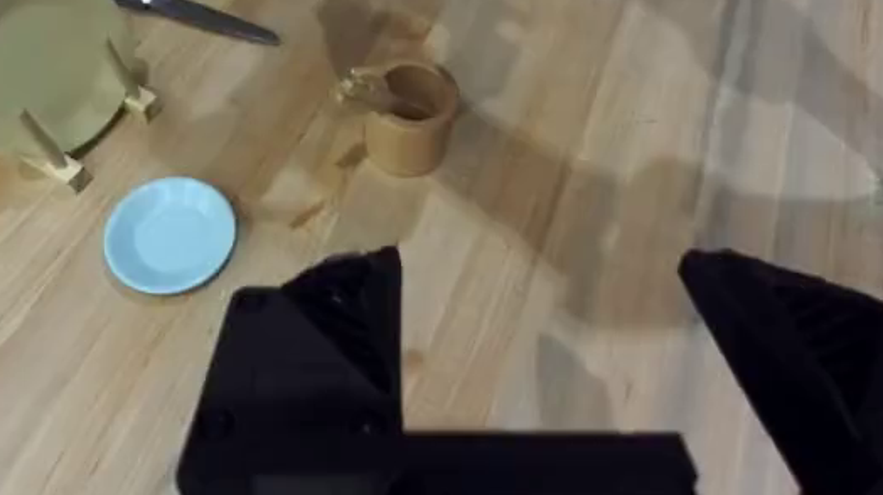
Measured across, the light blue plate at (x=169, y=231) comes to 3.1 inches.
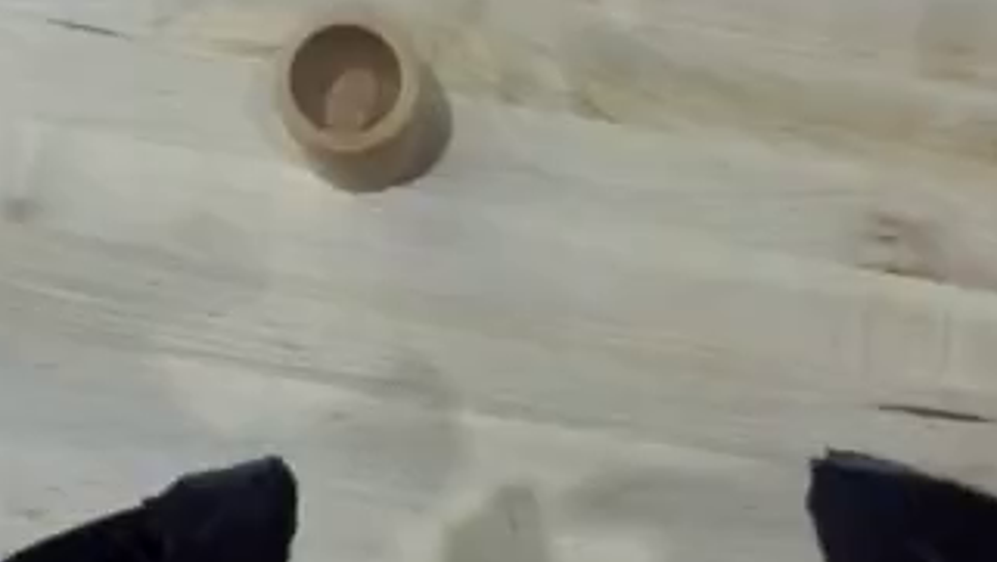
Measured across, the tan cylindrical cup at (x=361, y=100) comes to 2.3 inches.
